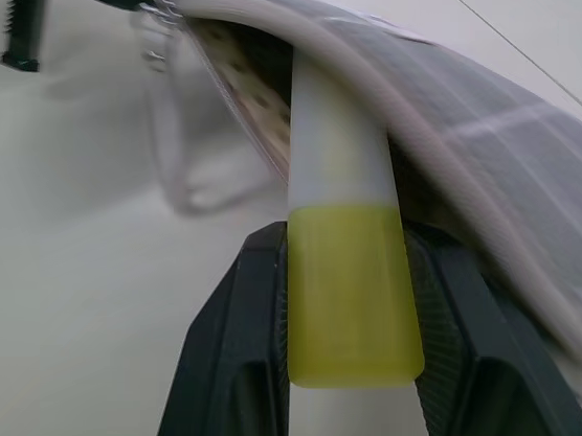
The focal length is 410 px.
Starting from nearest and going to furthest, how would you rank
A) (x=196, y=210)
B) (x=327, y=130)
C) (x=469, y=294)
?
(x=469, y=294) → (x=327, y=130) → (x=196, y=210)

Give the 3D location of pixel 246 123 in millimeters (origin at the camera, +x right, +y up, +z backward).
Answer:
(-13, 27, -120)

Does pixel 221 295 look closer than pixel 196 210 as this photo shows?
Yes

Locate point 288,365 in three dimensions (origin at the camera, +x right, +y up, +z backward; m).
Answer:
(0.000, -0.027, -0.076)

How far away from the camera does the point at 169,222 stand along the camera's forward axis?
6.79 inches

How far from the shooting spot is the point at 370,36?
80 millimetres

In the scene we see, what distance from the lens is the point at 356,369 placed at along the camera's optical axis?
0.235ft

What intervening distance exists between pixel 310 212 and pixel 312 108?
1.01 inches

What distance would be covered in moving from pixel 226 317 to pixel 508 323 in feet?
0.14

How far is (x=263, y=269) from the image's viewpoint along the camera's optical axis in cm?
7.5

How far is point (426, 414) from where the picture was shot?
0.07 m

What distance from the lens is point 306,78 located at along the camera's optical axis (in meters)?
0.10

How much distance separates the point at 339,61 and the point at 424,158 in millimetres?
26

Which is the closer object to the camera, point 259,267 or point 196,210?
point 259,267

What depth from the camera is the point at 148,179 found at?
0.602ft

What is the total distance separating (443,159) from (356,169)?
0.057ft

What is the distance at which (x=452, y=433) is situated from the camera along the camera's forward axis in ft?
0.21

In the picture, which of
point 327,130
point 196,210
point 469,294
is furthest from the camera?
point 196,210

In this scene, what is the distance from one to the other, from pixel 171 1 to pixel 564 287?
0.11m

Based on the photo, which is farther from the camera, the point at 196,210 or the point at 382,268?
the point at 196,210

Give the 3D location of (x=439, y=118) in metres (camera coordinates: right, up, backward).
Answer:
(0.029, 0.019, -0.079)

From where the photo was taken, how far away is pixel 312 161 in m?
0.09

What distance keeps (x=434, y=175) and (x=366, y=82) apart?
23 mm
